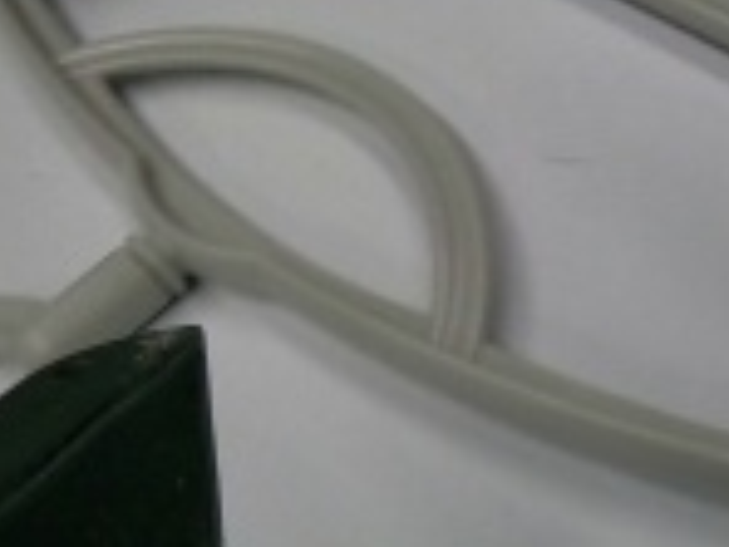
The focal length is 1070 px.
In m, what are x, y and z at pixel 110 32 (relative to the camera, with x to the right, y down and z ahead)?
(-0.053, -0.053, 0.256)

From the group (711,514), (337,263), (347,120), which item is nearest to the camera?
(711,514)

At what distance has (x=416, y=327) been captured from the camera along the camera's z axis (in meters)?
0.19

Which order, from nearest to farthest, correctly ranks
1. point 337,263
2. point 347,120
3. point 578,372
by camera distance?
1. point 578,372
2. point 337,263
3. point 347,120

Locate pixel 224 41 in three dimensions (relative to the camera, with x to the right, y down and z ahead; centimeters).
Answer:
(-2.8, -4.9, 24.2)

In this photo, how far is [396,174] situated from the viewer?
0.21 metres

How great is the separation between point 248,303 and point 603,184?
2.64 inches

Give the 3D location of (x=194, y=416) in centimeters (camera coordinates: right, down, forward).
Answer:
(-1.3, 1.1, 9.0)

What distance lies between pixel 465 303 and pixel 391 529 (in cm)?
4.1

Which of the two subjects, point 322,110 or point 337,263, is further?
point 322,110

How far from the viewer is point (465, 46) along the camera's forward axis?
0.22 metres

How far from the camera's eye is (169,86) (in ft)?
0.79

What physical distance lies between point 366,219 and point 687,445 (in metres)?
0.08

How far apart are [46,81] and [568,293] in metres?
0.13

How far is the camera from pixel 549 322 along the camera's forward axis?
18.0cm

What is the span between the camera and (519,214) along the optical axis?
195mm

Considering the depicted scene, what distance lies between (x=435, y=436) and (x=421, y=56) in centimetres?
8.8

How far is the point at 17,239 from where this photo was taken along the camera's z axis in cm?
22.6

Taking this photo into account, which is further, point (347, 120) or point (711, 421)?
point (347, 120)

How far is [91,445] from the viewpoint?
0.252ft

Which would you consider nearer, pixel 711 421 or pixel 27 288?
pixel 711 421

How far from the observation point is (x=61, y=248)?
222mm

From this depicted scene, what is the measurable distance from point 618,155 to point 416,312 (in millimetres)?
48
